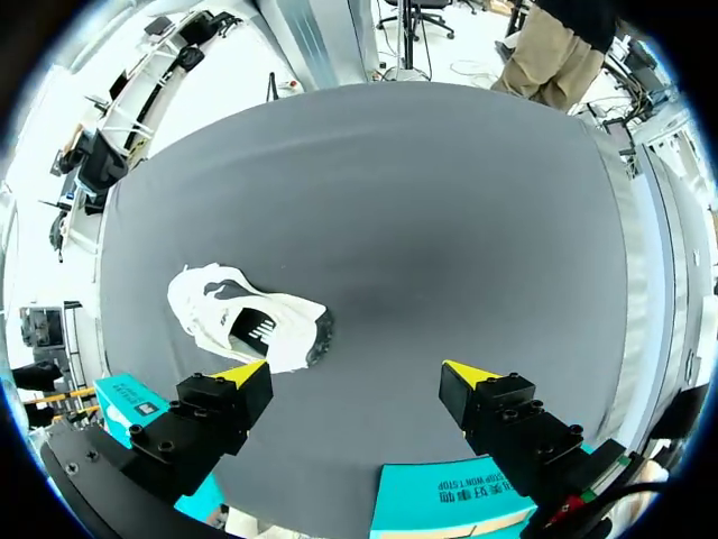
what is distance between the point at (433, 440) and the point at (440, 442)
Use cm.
1.2
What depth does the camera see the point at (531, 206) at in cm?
27.7
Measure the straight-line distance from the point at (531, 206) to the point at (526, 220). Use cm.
2.8
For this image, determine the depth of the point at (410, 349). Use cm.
29.3
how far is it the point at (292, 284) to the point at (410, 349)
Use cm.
18.3
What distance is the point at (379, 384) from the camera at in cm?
29.6
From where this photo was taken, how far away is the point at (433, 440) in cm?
27.5
